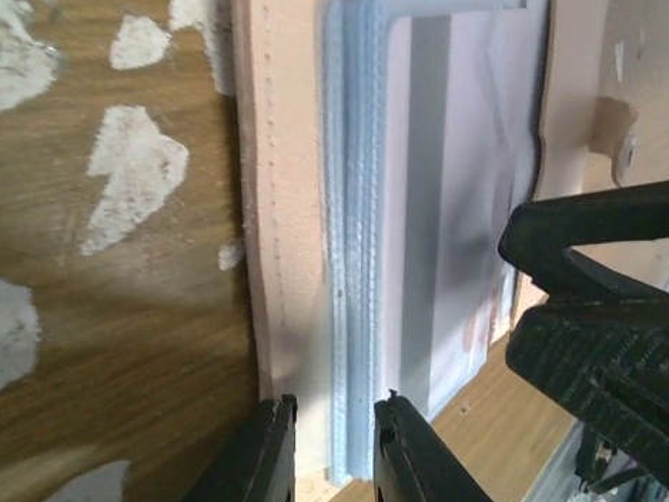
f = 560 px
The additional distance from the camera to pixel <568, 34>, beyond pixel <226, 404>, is 55mm.
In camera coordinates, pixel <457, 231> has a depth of 123mm.
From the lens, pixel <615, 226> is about 125mm away.
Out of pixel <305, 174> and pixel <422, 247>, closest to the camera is pixel <305, 174>.
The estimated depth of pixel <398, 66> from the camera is 88mm.
